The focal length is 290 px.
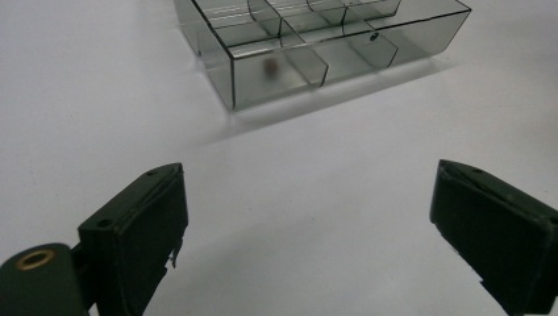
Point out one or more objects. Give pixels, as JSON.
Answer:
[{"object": "box", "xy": [316, 40]}]

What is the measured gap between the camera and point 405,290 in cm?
12.7

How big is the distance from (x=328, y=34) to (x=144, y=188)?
0.686 ft

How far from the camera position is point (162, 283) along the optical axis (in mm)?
118

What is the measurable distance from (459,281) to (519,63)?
8.79 inches

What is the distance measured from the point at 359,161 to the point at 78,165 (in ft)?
0.501

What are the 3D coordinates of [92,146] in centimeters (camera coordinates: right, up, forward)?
(-10.2, 0.6, 15.5)

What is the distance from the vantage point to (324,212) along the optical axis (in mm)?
145

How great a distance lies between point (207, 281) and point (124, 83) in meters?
0.140

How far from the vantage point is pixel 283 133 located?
17.4 cm

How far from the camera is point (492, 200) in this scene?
6.8 cm

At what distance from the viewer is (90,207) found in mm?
134

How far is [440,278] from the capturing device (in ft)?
0.429

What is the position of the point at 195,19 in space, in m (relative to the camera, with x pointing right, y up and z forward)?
(-0.052, 0.086, 0.175)

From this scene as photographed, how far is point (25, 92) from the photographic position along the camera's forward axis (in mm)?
172

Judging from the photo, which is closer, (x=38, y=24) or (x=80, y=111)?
(x=80, y=111)

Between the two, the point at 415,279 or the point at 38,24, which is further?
the point at 38,24

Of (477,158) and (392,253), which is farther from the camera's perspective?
(477,158)
